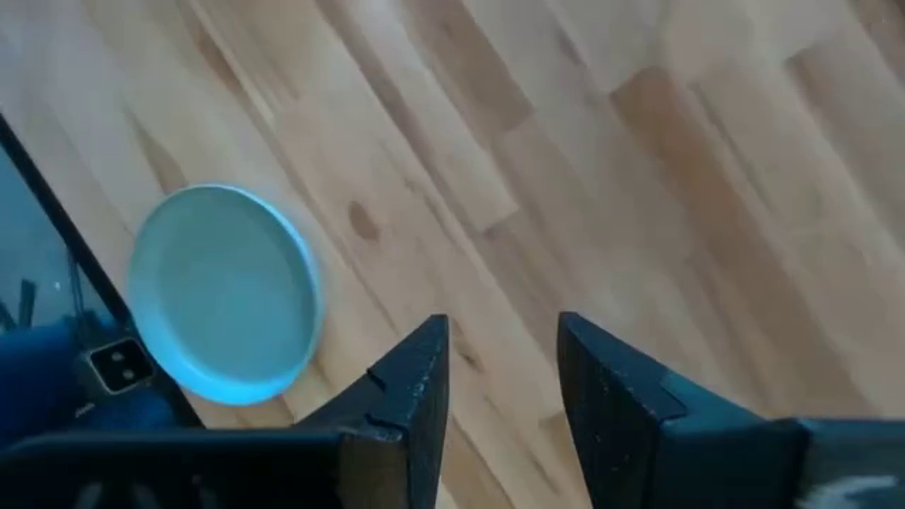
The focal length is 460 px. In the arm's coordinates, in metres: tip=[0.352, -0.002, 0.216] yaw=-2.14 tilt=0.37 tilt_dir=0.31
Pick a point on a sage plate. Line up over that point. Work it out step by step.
Sage plate: at (224, 294)
Spot straight below the gripper: (569, 241)
Offset right in the image ≈ -0.293 m
Offset up in the image ≈ -0.054 m
Image right, in the arm's axes = (cos(yaw), sin(yaw)) = (cos(-2.14), sin(-2.14)) = (-0.539, -0.842)
Image up, in the arm's axes = (-sin(yaw), cos(yaw)) = (0.842, -0.539)
Move = offset right · image right + offset up · image up = -0.293 · (-0.539, -0.842) + (-0.054) · (0.842, -0.539) = (0.112, 0.276) m
Goal = tip + move = (0.352, -0.002) + (0.112, 0.276) = (0.464, 0.274) m
Length of the move = √(0.112² + 0.276²) = 0.298 m
Lined up already (within 0.02 m)? 0.298 ≥ 0.02, so no
